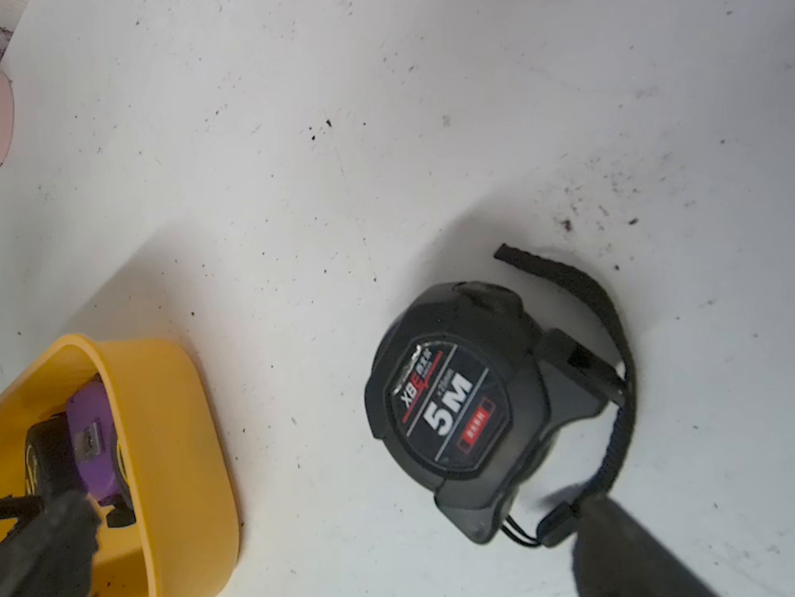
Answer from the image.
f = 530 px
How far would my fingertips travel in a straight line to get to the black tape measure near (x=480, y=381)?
roughly 9 centimeters

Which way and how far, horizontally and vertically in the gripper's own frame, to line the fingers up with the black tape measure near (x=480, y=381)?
right 5 centimeters; down 3 centimeters

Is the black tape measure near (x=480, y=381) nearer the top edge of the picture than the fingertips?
yes

